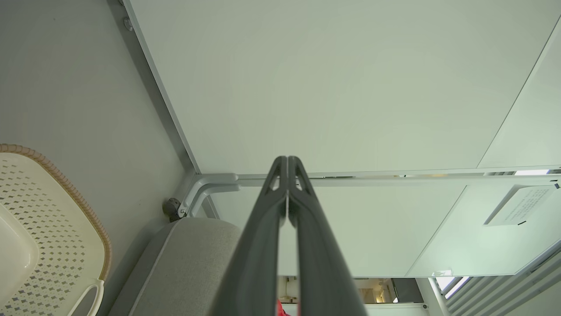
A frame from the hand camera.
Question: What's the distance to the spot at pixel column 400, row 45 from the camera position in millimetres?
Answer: approximately 572 mm

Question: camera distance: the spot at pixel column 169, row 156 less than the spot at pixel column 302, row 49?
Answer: nope

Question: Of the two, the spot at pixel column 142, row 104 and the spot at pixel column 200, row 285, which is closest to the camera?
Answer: the spot at pixel column 200, row 285

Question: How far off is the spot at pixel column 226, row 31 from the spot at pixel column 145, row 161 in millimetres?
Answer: approximately 479 mm

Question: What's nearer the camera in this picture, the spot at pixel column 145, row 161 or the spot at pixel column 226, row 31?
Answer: the spot at pixel column 226, row 31

